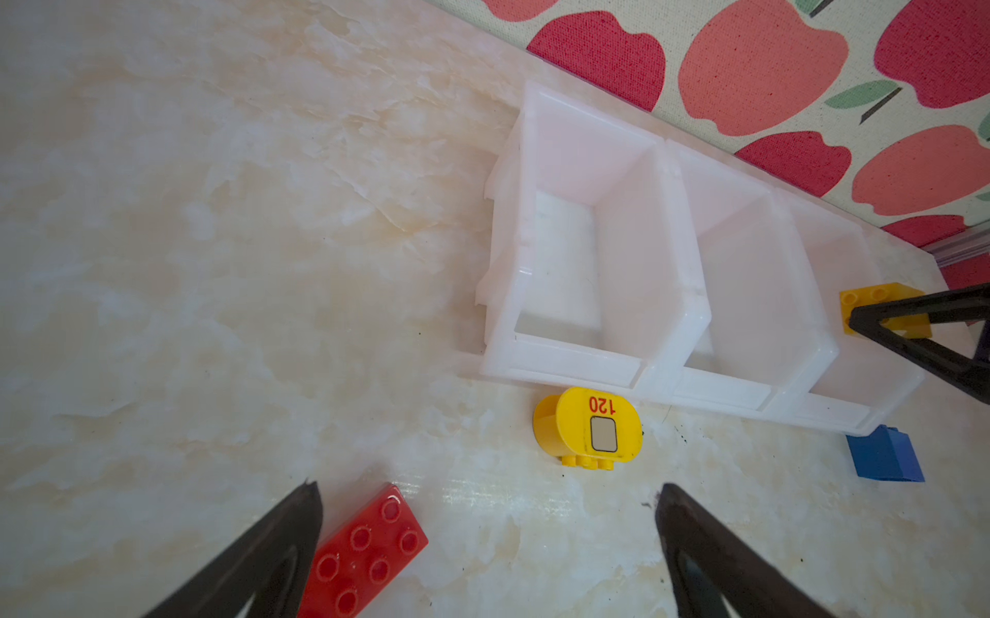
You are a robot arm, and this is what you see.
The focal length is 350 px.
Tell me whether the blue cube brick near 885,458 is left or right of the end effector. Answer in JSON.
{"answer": "right"}
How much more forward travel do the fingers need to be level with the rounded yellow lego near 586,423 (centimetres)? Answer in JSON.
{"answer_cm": 9.7}
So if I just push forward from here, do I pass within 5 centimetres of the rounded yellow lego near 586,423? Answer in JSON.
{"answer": false}
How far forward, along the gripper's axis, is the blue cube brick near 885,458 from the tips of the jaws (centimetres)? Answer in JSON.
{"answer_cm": 15.5}
